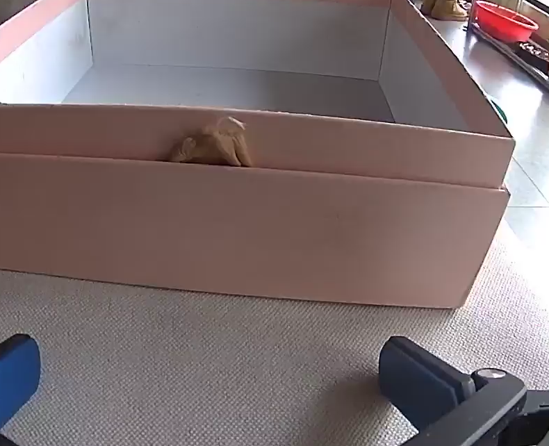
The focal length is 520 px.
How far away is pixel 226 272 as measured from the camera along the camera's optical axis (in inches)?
6.68

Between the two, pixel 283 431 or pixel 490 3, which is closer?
pixel 283 431

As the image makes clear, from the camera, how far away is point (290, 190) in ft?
0.488

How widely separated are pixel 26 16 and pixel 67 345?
16.5 centimetres

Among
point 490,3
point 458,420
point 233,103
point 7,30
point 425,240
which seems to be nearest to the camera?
point 458,420

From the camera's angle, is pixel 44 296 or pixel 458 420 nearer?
pixel 458 420

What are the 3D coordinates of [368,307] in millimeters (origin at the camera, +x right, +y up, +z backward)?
(33, -29, -179)

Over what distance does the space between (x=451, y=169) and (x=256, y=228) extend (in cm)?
6.1

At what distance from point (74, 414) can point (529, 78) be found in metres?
2.349

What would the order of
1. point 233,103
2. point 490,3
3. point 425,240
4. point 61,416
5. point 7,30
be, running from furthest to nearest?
point 490,3 > point 233,103 > point 7,30 > point 425,240 > point 61,416

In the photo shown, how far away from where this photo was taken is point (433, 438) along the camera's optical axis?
0.073 meters

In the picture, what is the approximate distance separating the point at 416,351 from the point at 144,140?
0.093 m

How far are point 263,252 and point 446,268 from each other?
6.2 cm

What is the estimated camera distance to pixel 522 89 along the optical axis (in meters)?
1.911

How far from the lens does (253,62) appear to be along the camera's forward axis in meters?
0.324

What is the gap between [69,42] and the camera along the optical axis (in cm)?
27.9

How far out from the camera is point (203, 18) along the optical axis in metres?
0.305

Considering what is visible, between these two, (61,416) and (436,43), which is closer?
(61,416)

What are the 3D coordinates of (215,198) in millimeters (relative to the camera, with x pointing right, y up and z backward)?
(-17, 7, -151)

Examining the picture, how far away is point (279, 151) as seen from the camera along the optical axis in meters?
0.143

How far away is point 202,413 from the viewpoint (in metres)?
0.142

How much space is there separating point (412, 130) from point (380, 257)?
4.5cm

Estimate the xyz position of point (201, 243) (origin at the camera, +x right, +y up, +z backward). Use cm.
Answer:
(-2.3, -0.6, -16.2)
